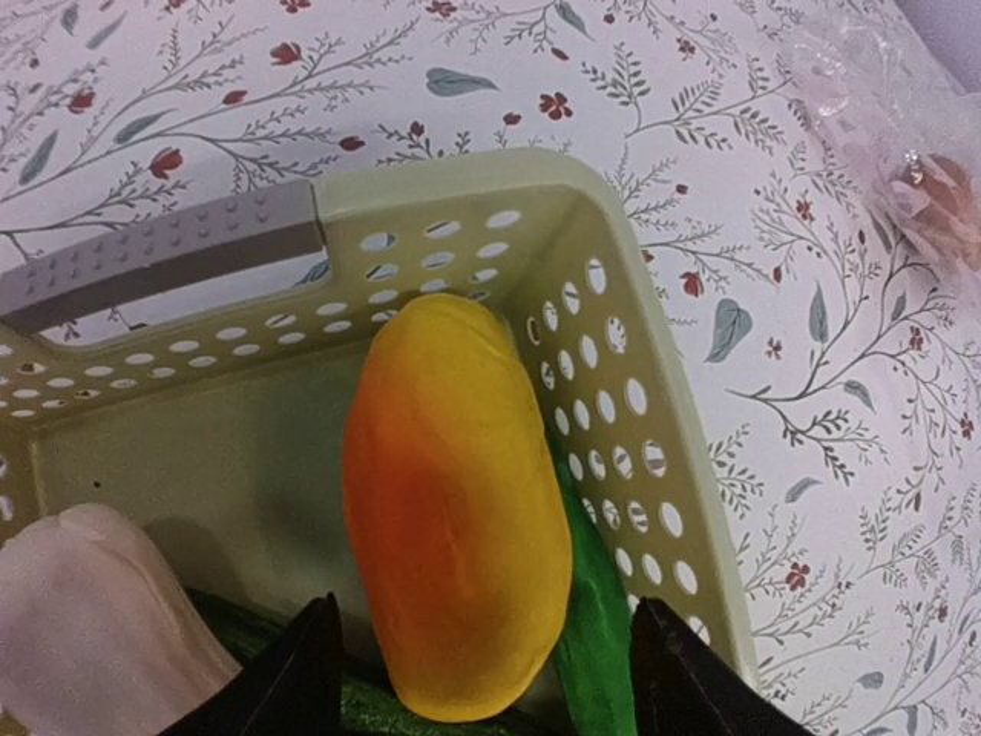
Would a 10 centimetres advance of the TCP along its approach vector fall short of the basket @ 200,425? Answer: no
Would a 1 centimetre advance of the TCP along its approach vector fall short of the smooth yellow-orange oval toy fruit @ 457,529? Answer: yes
What's the vertical misalignment between the gripper heading and the smooth yellow-orange oval toy fruit @ 457,529, seen in the wrist cam (cm)? Answer: Go 0.6 centimetres up.
In which lateral direction, left or right, does the basket @ 200,425 sit relative to the gripper? Answer: Hmm, left.
